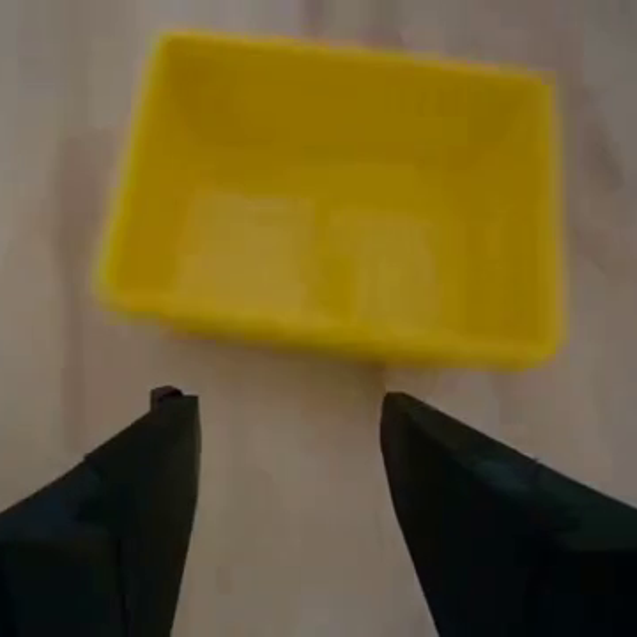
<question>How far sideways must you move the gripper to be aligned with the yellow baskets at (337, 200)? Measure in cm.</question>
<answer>Right 3.2 cm.</answer>
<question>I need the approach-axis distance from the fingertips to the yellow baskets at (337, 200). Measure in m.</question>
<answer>About 0.183 m.</answer>
